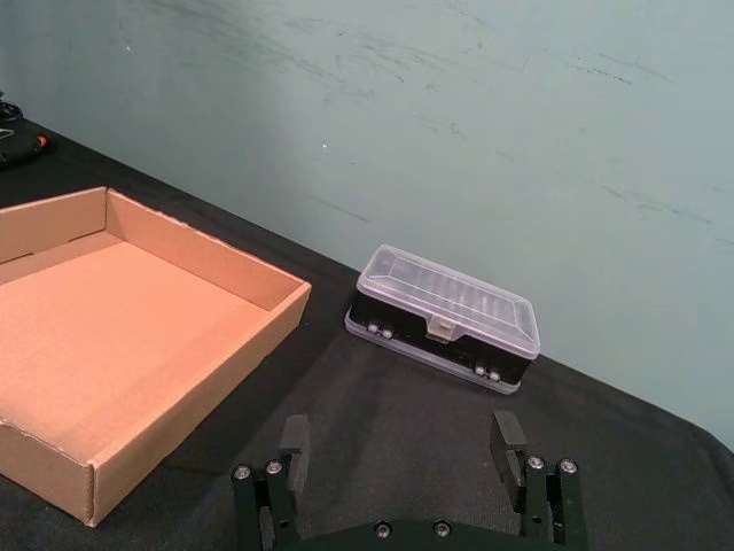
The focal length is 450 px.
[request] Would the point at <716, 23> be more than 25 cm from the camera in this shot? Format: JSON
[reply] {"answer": true}
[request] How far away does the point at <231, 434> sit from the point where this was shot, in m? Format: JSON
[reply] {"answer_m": 0.258}
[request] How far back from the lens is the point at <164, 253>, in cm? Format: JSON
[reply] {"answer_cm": 38.1}
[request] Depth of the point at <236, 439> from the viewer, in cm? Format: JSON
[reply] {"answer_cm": 25.7}
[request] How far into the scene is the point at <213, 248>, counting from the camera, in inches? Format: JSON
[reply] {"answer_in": 14.4}
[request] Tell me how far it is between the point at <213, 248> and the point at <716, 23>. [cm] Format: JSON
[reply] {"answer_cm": 60.5}
